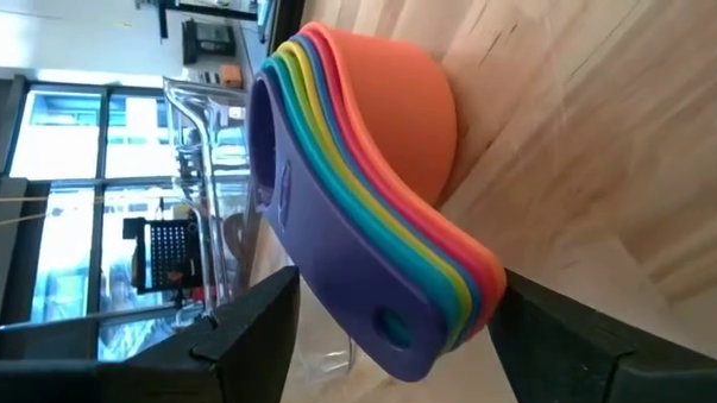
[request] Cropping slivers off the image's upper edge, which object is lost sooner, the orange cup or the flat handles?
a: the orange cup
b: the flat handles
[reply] a
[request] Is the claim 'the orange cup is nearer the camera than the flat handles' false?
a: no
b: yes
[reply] b
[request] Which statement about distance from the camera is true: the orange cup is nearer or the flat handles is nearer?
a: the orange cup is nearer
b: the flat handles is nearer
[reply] b
